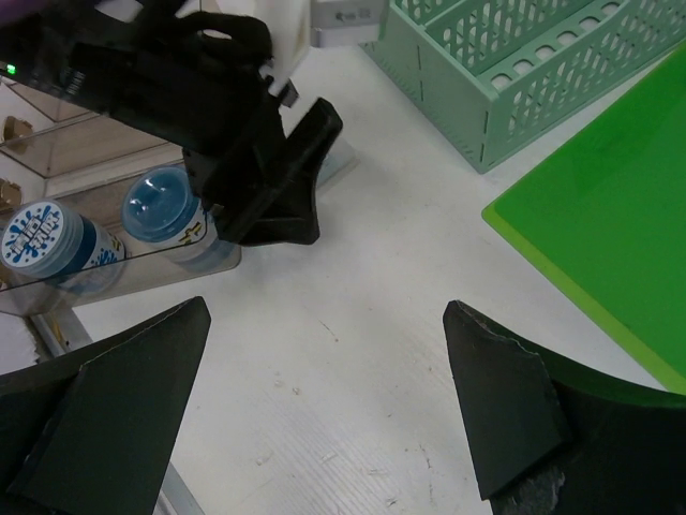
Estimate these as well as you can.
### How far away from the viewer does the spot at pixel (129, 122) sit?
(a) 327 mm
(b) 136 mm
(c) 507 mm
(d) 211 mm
d

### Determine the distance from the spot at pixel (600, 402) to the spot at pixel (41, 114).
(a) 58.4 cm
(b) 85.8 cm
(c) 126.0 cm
a

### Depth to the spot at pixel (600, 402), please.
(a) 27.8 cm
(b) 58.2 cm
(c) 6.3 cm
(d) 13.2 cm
c

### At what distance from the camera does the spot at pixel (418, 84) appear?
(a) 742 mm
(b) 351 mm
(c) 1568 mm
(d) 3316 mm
b

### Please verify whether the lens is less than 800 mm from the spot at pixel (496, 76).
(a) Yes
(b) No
a

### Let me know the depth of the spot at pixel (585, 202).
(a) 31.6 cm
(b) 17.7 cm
a

